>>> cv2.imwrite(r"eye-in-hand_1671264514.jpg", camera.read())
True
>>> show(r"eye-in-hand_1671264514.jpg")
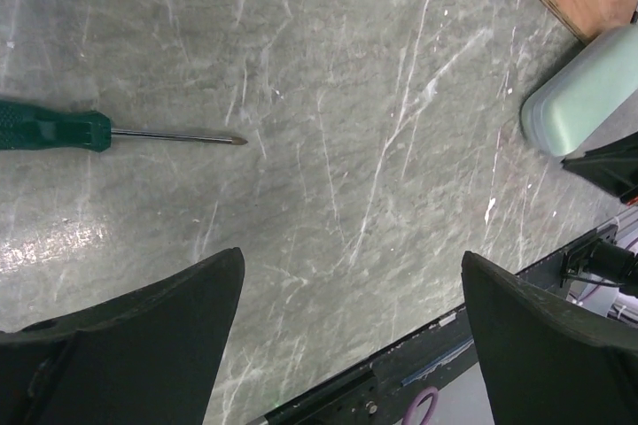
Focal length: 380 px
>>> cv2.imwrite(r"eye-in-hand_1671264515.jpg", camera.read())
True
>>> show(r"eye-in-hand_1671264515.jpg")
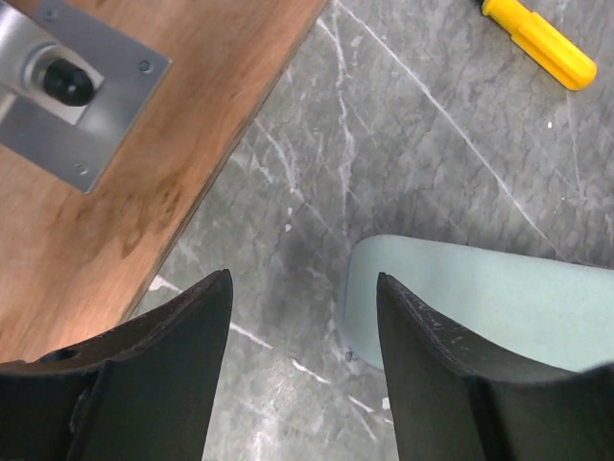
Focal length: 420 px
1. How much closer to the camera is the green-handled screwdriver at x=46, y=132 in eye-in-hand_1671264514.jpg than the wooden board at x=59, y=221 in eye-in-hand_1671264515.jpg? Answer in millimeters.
86 mm
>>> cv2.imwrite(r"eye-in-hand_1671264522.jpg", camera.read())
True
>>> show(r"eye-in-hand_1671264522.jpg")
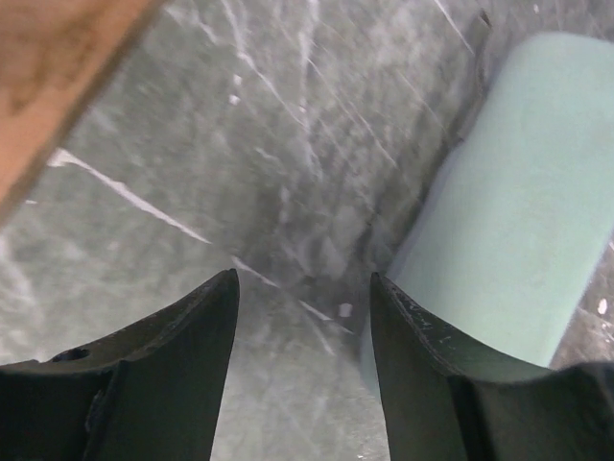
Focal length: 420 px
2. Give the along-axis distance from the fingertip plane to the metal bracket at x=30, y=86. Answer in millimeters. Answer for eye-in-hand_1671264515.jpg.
111 mm
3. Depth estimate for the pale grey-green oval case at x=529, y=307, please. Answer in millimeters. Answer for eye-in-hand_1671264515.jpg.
195 mm
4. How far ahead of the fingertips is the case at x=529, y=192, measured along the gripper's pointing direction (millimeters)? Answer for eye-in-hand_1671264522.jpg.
36 mm
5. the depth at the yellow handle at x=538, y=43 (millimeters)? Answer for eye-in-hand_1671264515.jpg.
256 mm
